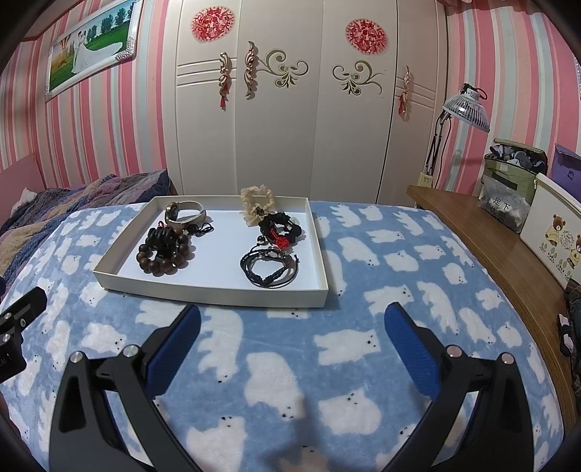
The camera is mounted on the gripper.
Question: Report the depth value at the surface at <362, 413>. Measure in centimetres. A rough figure will do.
Answer: about 16 centimeters

Question: how far away is the cream flower scrunchie seen at <258, 200> from the camera in this shot
Measure in centimetres. A rough figure will do.
Answer: about 42 centimeters

Question: Please tell me whether the surface at <414, 155> or the white shallow tray seen at <214, 292> is farther from the camera.
Answer: the surface at <414, 155>

Question: Estimate the camera's range to the white wardrobe seen at <291, 109>. Measure in centimetres. A rough figure will do.
Answer: about 97 centimeters

